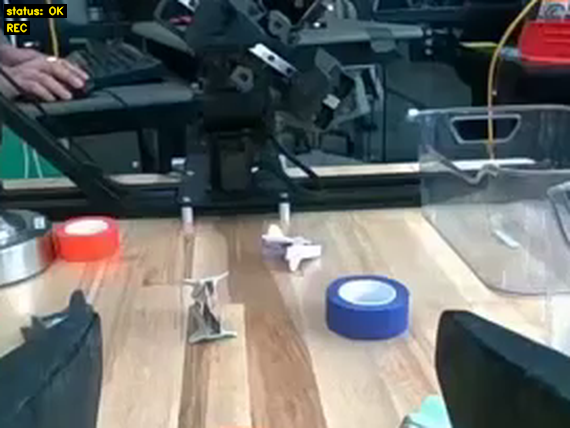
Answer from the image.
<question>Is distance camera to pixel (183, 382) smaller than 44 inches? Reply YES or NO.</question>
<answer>YES</answer>
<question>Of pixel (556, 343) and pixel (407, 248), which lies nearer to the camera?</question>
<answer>Pixel (556, 343)</answer>
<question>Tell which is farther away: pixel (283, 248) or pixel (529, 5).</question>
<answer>Pixel (529, 5)</answer>
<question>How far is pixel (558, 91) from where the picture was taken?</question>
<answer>Around 108.7 inches</answer>
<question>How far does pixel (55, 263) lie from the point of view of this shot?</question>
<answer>Around 25.2 inches</answer>
